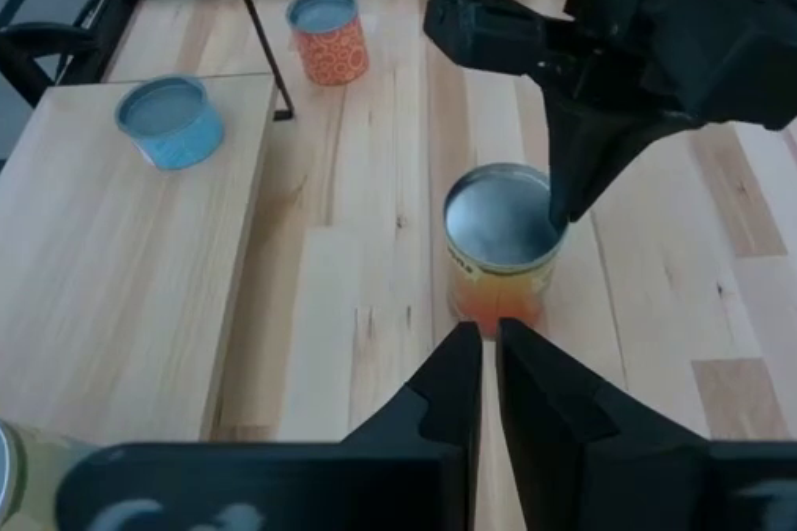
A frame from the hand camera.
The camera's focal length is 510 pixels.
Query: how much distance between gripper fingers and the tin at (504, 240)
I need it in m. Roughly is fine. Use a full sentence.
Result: From the fingertips, the distance to the tin at (504, 240) comes to 0.18 m.
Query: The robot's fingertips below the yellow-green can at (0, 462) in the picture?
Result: No.
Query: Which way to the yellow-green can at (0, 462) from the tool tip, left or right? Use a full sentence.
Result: The yellow-green can at (0, 462) lies to the gripper's left.
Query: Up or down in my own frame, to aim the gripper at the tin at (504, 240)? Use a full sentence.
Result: For pointing at the tin at (504, 240), the required vertical shift in the tool frame is down.
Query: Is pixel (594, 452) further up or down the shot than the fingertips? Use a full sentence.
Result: In the shot, pixel (594, 452) appears further down.
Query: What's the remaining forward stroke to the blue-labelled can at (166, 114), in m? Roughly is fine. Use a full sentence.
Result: Along the gripper's pointing direction, the blue-labelled can at (166, 114) lies ahead of the fingertips by 0.28 m.
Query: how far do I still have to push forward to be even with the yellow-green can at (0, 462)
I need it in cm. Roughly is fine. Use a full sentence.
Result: The remaining forward travel before the fingers are even with the yellow-green can at (0, 462) is 5 cm.
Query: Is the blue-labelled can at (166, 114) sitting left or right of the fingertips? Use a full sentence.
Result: Measured against the claw, the blue-labelled can at (166, 114) lies left.
